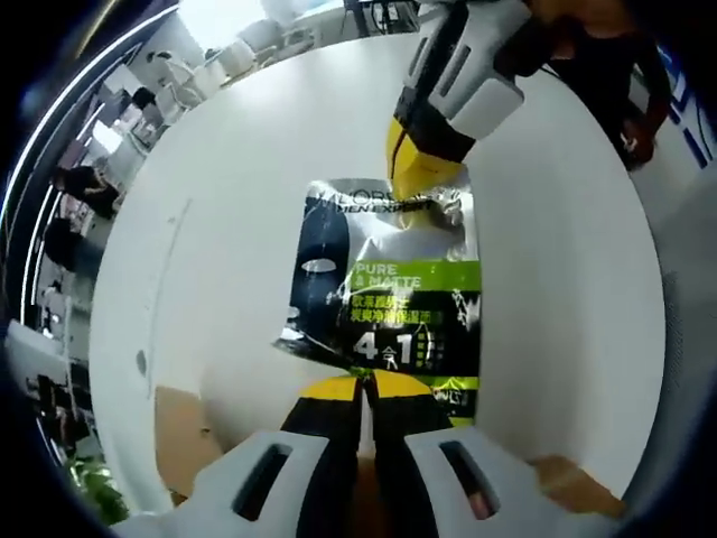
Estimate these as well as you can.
### Can you tell how far the surface at [328, 418] is from the camera?
About 6.6 cm.

### Can you tell how far the surface at [398, 380] is from the camera?
About 9.2 cm.

### Can you tell how far the surface at [434, 295] is from the camera?
About 13.8 cm.

### Can you tell how far the surface at [431, 163] is from the camera?
About 10.7 cm.

### Can you tell how far the surface at [239, 265] is from the camera?
About 18.9 cm.

### Can you tell how far the surface at [521, 179] is from the camera?
About 15.2 cm.

### Give me the depth of the surface at [550, 156].
Its depth is about 15.2 cm.

### how far away is the surface at [328, 418] from the surface at [434, 295]
About 9.6 cm, straight-line.

